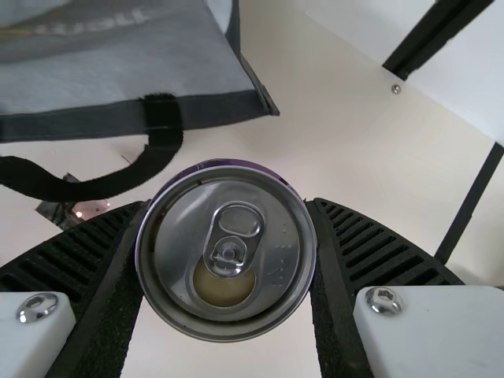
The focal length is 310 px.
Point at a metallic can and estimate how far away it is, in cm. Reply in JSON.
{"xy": [226, 248], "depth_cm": 9.3}
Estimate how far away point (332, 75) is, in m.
0.439
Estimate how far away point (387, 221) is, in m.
0.411
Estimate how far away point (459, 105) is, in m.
0.425
